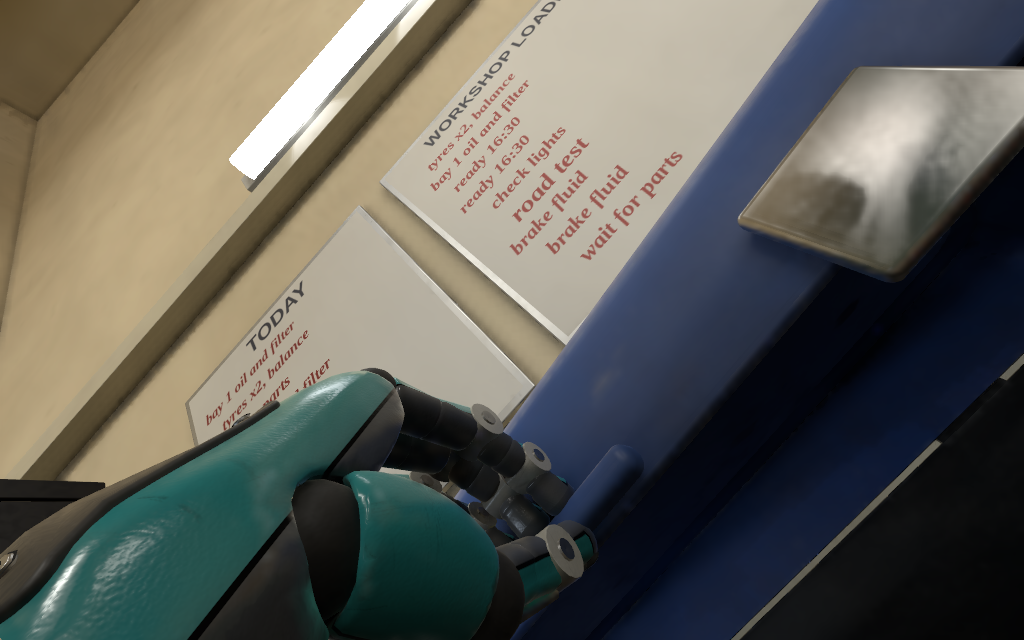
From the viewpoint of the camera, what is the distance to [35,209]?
2202 mm

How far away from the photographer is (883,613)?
20.4 cm

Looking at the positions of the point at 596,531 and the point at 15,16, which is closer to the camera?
the point at 596,531

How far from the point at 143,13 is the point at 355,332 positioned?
402.3 centimetres

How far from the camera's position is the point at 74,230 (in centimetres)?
173.2

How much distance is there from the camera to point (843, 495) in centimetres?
22.4

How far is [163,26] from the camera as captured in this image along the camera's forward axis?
8.197 feet

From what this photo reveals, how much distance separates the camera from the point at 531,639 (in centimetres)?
24.7

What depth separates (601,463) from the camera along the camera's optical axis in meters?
0.099

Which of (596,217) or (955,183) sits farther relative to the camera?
(596,217)

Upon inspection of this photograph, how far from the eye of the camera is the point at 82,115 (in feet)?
8.510

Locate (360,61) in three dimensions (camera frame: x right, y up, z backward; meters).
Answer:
(-0.372, 0.634, -1.013)

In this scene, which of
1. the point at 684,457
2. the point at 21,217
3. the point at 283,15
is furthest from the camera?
the point at 21,217

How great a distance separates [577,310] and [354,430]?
0.479 metres

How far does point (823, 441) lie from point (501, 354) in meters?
0.375

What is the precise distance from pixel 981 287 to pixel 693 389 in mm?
234

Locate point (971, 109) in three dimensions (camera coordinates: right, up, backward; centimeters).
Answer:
(7.9, 3.6, -7.1)

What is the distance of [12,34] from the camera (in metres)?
3.045

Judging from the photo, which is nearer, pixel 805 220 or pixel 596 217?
pixel 805 220

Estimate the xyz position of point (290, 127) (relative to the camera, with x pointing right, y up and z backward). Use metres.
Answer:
(-0.538, 0.467, -1.002)

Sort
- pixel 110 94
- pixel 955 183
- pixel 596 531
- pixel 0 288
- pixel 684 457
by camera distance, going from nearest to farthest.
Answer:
pixel 955 183 < pixel 596 531 < pixel 684 457 < pixel 0 288 < pixel 110 94

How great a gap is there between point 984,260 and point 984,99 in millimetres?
221

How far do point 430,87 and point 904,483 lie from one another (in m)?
0.999
